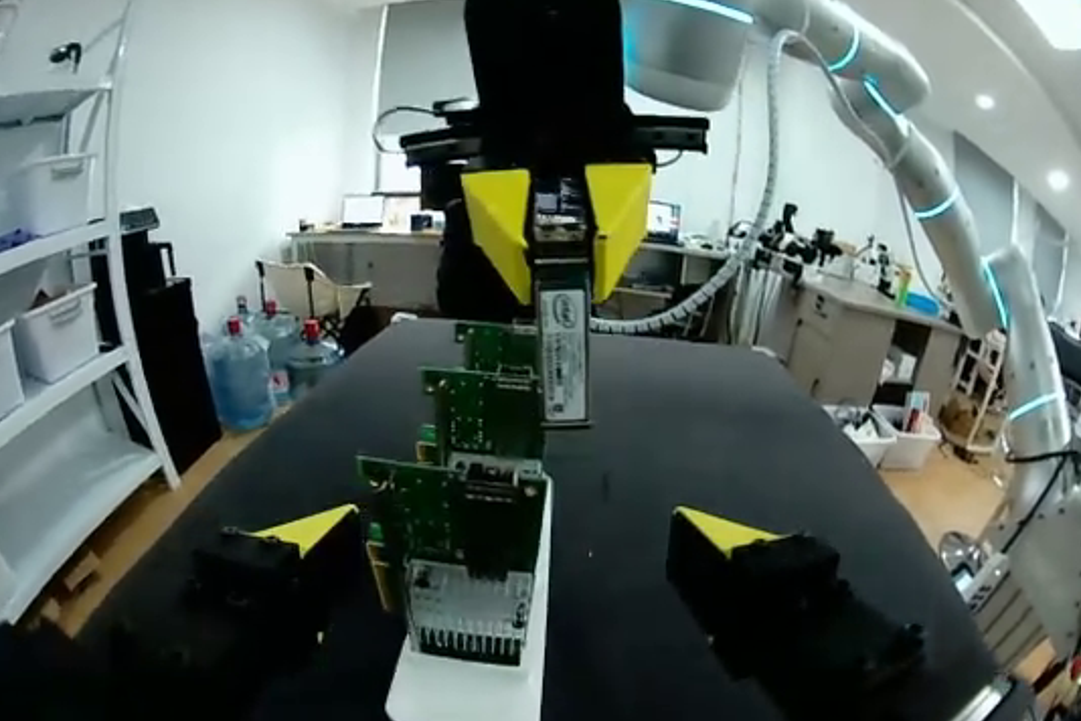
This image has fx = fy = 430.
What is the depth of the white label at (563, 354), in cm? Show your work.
Real size ≈ 3.4 cm
Opposite edges: (563, 290), (563, 420)
Size in the image = 420 - 290 = 130 px
Distance from the camera = focal length × real size / size in the image = 430 × 3.4 / 130 = 11.2 cm
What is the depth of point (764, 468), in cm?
37.5
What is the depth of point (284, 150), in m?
2.234
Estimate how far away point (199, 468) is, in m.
1.337
